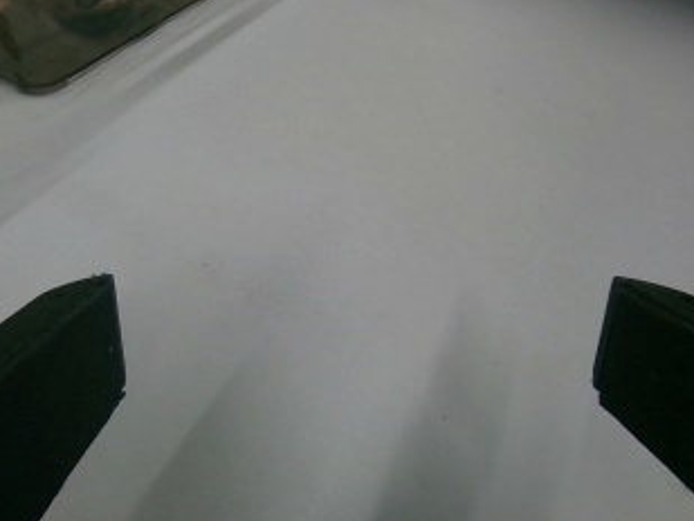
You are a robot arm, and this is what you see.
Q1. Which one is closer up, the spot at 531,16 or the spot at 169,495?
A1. the spot at 169,495

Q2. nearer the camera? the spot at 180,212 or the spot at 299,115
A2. the spot at 180,212

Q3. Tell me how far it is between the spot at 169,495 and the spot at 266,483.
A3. 2.2 cm

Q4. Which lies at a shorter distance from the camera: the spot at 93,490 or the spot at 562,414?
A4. the spot at 93,490

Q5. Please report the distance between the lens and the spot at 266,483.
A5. 11.5 cm

